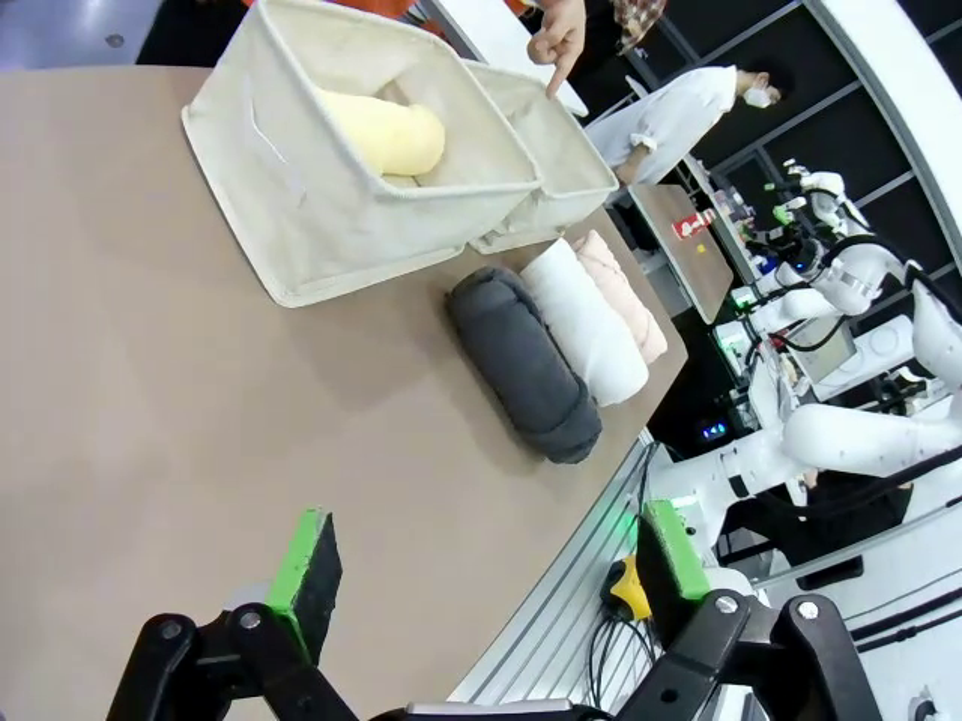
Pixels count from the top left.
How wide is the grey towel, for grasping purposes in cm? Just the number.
8.1

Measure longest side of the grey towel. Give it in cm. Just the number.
20.7

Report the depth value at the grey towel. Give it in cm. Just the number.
51.0

